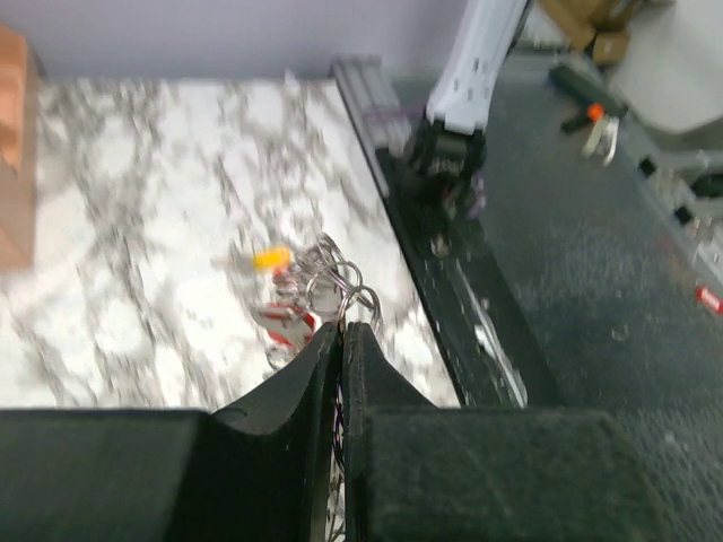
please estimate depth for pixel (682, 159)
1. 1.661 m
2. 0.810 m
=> 2
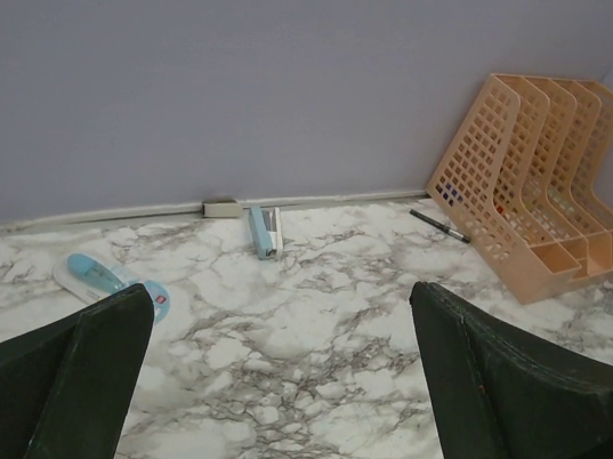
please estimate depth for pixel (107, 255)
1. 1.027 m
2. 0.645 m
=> 2
